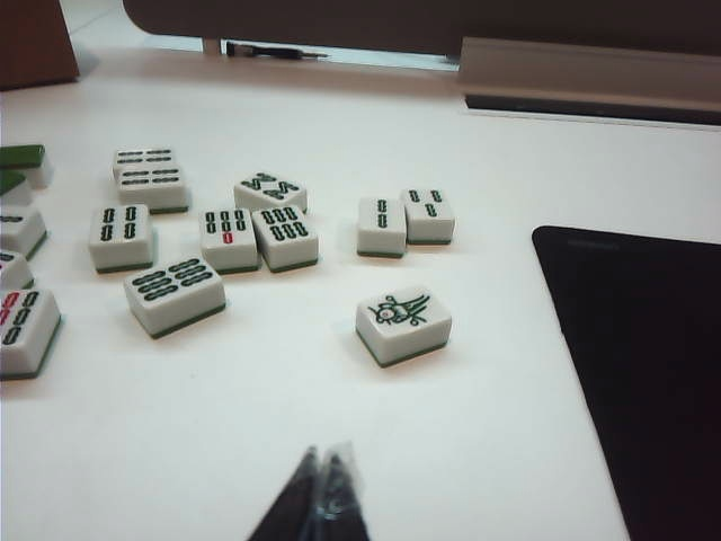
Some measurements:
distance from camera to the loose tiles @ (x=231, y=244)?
Estimated at 12.3 inches.
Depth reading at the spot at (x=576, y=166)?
Maybe 19.3 inches.
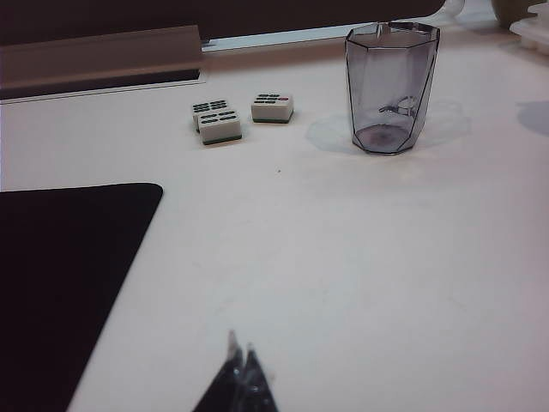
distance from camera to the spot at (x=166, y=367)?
Estimated at 8.7 inches.
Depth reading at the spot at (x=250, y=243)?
Maybe 11.7 inches.
